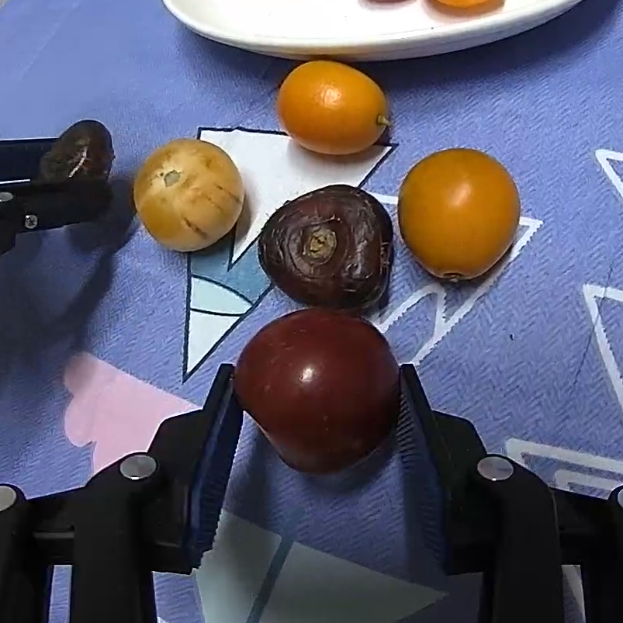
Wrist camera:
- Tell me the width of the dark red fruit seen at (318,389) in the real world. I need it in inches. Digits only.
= 1.4
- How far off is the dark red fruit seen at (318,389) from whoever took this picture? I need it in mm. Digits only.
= 99
